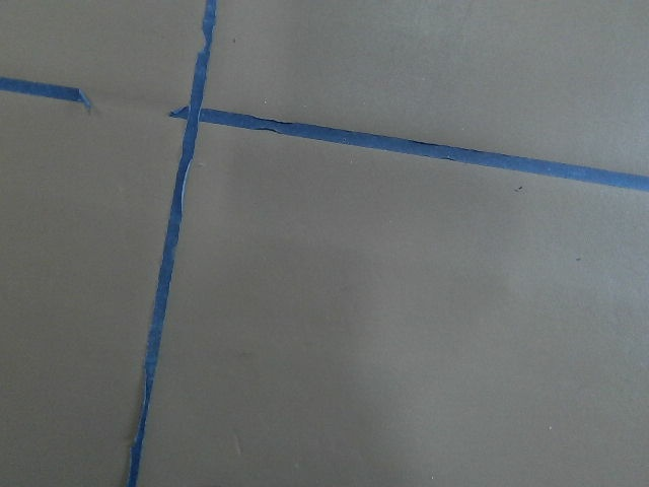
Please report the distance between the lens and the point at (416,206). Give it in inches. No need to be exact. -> 13 in
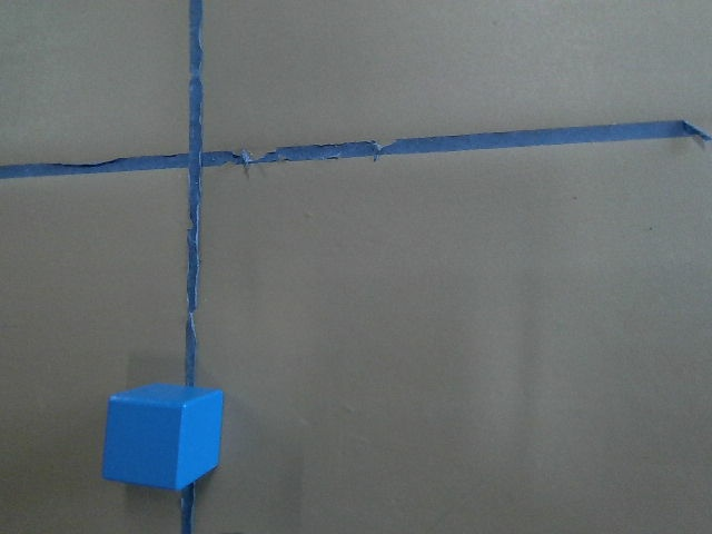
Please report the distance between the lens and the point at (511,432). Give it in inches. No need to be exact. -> 12 in
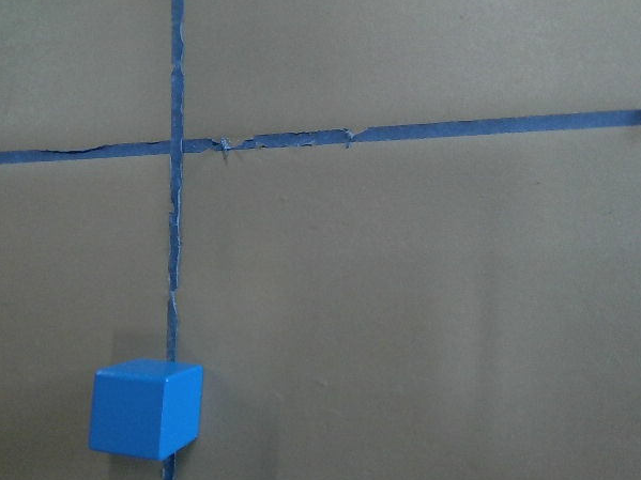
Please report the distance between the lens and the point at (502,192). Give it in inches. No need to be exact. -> 12 in
